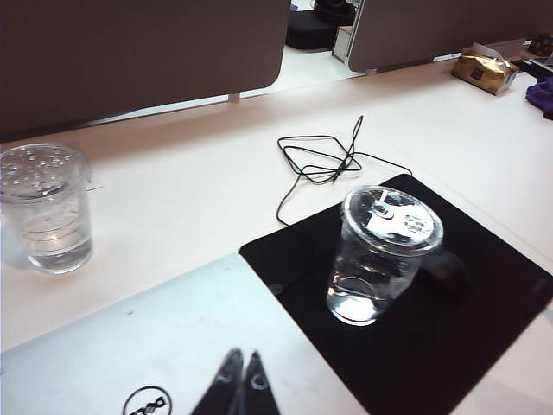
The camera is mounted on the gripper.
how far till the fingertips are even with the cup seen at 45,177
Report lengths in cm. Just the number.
27.9
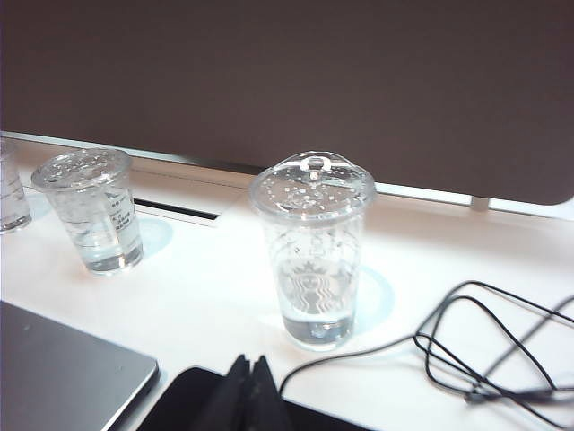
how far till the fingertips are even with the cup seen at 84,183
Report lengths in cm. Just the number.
28.9
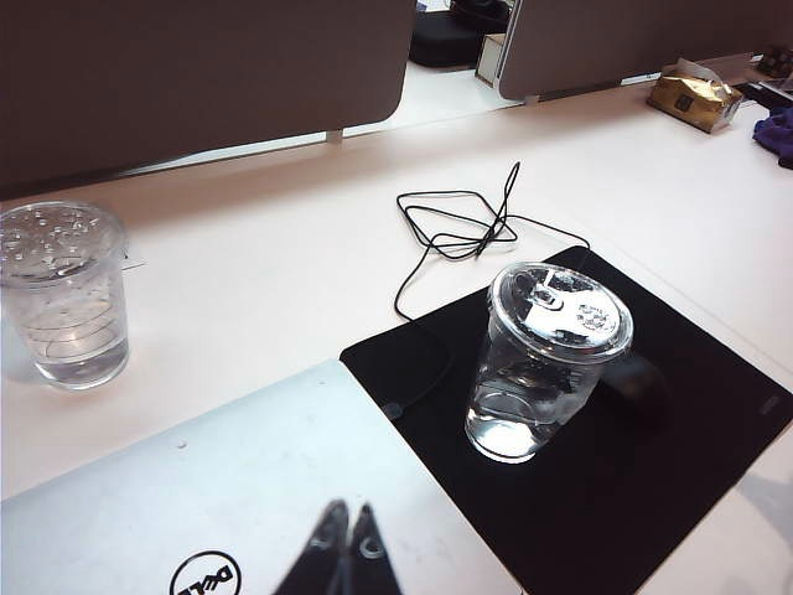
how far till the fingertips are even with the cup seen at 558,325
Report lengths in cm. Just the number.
23.9
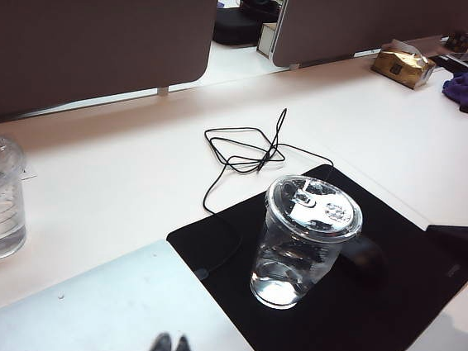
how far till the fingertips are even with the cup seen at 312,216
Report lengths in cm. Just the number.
24.0
